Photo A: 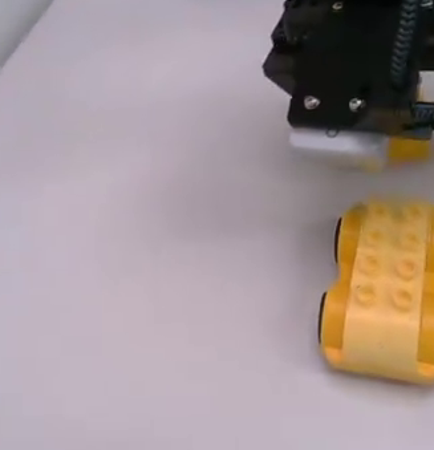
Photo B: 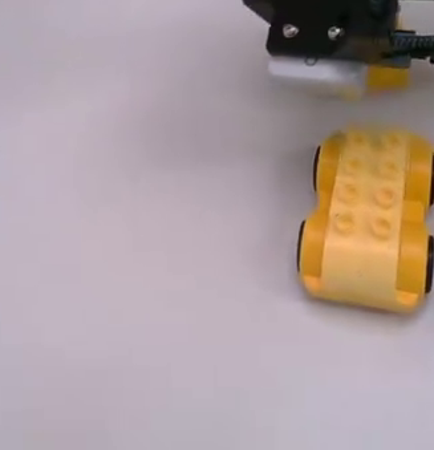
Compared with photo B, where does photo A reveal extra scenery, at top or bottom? top
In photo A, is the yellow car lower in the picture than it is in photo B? yes
